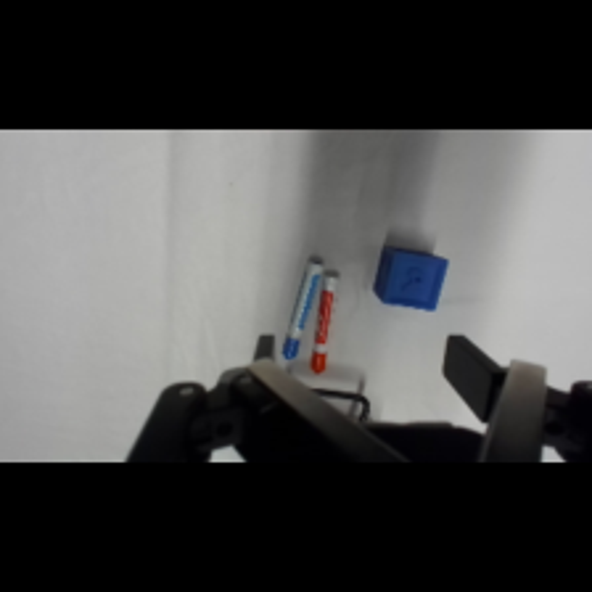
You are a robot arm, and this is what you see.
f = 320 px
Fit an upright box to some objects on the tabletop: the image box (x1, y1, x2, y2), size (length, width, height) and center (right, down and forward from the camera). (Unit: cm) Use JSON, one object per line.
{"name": "blue cube", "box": [375, 246, 449, 312], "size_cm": [6.1, 5.7, 5.5], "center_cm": [11.7, -2.1, 34.3]}

